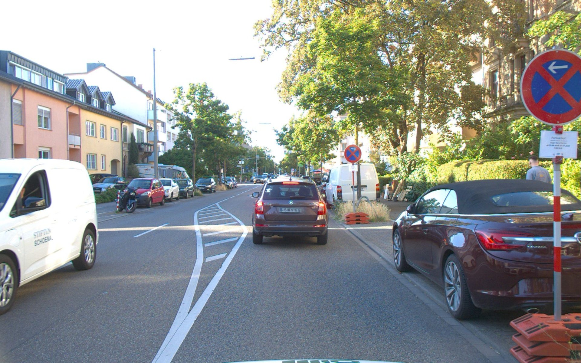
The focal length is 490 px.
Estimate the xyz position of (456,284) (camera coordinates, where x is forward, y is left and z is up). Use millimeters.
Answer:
(5616, -1852, -1157)

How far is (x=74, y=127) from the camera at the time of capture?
44.9 metres

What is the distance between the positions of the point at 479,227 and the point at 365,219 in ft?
36.6

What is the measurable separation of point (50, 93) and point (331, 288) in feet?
122

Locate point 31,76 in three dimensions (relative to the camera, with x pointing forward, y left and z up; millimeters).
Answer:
(37925, 20494, 7521)

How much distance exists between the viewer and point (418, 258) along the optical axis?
8466 mm

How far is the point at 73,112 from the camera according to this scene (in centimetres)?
4369

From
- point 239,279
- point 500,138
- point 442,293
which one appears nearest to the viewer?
point 442,293

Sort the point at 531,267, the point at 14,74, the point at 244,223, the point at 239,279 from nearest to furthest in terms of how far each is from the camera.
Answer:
the point at 531,267
the point at 239,279
the point at 244,223
the point at 14,74

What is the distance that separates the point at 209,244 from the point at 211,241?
0.60 metres

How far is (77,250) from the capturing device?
769 cm

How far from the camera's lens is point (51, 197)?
734cm

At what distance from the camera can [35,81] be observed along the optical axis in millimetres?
38727

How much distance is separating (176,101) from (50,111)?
9923mm

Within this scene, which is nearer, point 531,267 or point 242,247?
point 531,267

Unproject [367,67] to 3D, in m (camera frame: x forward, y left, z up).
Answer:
(16.70, -2.47, 3.60)

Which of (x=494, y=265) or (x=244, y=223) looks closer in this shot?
(x=494, y=265)

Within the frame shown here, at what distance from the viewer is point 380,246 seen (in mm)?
10761

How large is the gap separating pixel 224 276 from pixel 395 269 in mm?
2903

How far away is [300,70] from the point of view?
23.0 m

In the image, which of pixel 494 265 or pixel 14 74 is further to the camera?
pixel 14 74

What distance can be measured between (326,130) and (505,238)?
103 ft

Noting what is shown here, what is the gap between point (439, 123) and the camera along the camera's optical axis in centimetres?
2614
